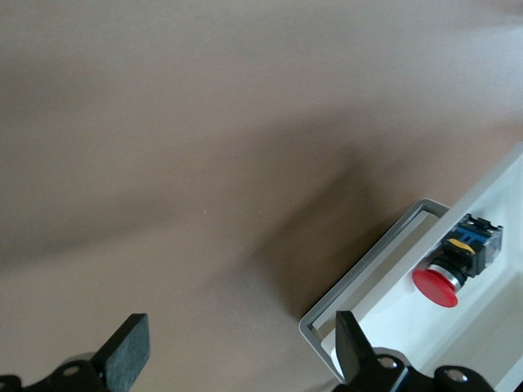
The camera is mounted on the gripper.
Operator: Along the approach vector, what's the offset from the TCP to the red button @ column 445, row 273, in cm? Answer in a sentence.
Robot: To be level with the red button @ column 445, row 273, the gripper must still advance 15.2 cm.
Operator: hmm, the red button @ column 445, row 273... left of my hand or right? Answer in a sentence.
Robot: Horizontally, the red button @ column 445, row 273 is offset from the gripper to the right.
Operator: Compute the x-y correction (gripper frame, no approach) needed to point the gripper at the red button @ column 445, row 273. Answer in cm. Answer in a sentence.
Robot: Aligning the claw with the red button @ column 445, row 273 in gripper coordinates takes 19.4 cm to the right and 2.7 cm down.
